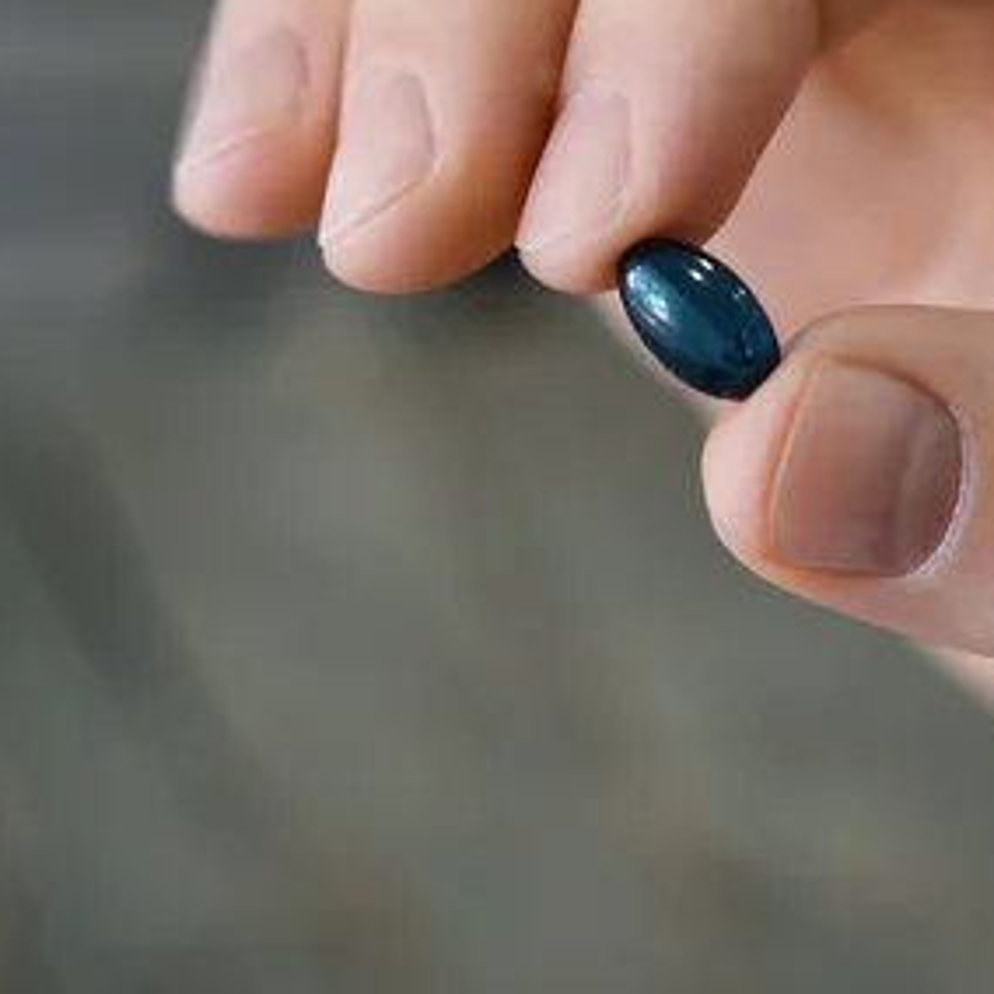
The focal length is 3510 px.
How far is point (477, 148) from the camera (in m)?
0.252
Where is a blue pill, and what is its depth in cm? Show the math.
Position in the image: (698, 320)
Edges: (631, 250), (761, 383)
Apparent size = √((761 - 631)² + (383 - 250)²) = 186 px
Real size ≈ 1.3 cm
Depth = focal length · real size / apparent size = 3510 · 1.3 / 186 = 24.5 cm
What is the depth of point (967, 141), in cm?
30.1
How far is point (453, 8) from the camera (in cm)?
25.6
